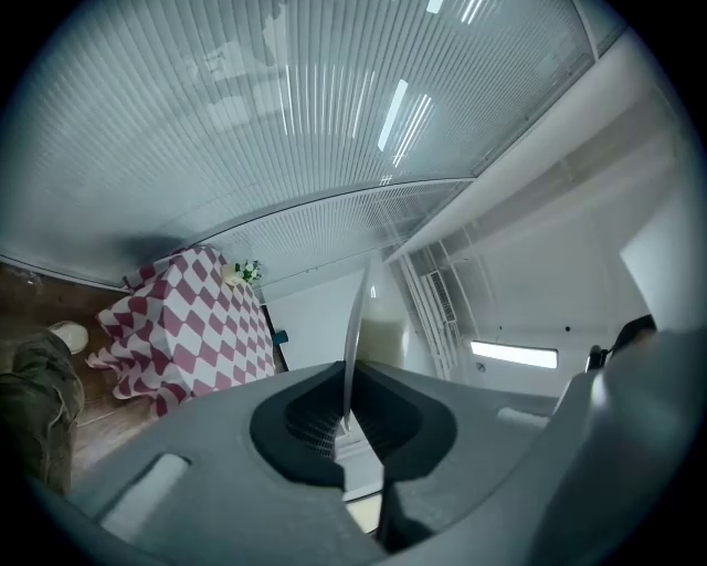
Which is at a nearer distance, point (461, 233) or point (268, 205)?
point (268, 205)

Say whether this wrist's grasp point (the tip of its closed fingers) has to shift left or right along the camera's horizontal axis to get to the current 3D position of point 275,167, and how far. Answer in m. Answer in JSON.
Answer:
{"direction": "left", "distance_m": 0.262}

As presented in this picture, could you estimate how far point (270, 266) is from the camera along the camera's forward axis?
1.291 meters

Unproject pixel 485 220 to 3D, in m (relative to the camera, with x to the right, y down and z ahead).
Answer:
(1.956, -0.884, 1.928)

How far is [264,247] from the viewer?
3.134 ft

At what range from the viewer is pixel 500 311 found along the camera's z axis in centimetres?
197.1

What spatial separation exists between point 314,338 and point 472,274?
2.955m

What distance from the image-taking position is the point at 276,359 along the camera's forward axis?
2.651 meters

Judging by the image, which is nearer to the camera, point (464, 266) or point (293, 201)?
point (293, 201)

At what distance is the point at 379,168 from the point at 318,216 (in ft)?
1.307

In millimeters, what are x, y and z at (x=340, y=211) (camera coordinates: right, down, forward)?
(-49, -404, 915)

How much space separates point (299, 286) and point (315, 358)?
1398 mm

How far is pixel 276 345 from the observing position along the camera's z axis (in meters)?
2.827

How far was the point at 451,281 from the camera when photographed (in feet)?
9.472

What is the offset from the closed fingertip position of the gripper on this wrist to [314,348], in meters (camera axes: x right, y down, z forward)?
(-0.654, 1.180, 2.809)

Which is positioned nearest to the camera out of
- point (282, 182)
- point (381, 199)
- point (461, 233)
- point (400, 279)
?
point (282, 182)

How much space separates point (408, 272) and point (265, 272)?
2454mm

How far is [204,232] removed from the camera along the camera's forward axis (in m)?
0.589

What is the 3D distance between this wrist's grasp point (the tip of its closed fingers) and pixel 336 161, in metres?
0.683

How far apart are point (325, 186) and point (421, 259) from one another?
2941 millimetres

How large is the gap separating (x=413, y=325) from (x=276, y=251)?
305.3 centimetres

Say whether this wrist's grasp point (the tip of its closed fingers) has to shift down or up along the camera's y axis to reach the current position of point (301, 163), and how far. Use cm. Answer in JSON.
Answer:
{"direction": "up", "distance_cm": 47.5}

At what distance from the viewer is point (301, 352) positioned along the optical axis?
9.449ft

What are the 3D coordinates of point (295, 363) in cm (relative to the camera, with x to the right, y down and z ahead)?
(-99.5, 150.5, 283.4)

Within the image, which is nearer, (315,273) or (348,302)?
(315,273)

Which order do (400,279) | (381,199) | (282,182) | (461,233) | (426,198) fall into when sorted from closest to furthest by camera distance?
(282,182)
(381,199)
(426,198)
(461,233)
(400,279)

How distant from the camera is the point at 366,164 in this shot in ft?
2.012
